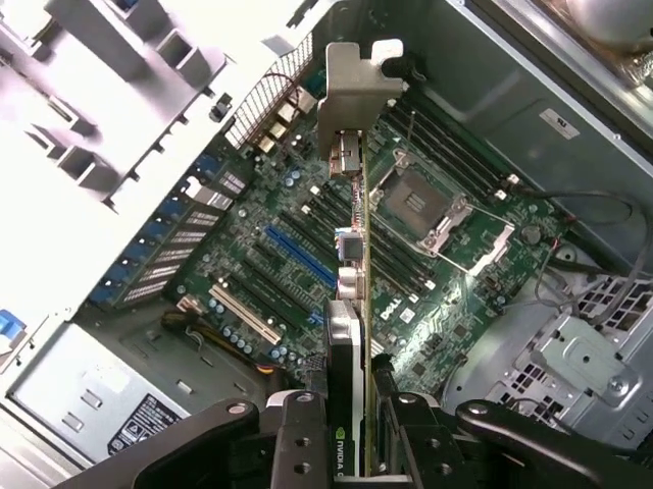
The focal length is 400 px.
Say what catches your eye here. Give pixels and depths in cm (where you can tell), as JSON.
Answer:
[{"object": "processor socket", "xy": [423, 204], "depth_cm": 41.5}, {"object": "gpu", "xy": [352, 307]}, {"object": "motherboard", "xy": [449, 295], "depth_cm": 41.9}]

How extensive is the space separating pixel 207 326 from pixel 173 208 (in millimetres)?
152

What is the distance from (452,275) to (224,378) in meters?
0.25

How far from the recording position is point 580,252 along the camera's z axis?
0.44 metres

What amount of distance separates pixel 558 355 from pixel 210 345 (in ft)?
1.04

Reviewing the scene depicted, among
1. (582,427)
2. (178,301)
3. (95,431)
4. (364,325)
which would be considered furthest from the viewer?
(178,301)

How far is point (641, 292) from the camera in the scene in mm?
367

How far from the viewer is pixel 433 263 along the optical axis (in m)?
0.42

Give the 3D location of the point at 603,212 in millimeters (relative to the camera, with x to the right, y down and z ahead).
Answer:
(257, -35, 368)

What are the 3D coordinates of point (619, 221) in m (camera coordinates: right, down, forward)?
(0.267, -0.026, 0.360)

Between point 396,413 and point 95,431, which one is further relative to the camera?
point 95,431

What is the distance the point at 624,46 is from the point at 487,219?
245 millimetres

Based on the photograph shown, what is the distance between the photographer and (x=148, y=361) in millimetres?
292

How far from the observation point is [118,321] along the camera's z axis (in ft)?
1.01

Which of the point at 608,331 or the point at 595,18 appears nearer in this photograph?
the point at 608,331

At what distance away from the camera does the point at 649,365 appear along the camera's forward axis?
1.132 ft

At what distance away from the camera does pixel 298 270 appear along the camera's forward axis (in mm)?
414

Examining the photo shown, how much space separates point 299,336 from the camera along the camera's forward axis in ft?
1.37
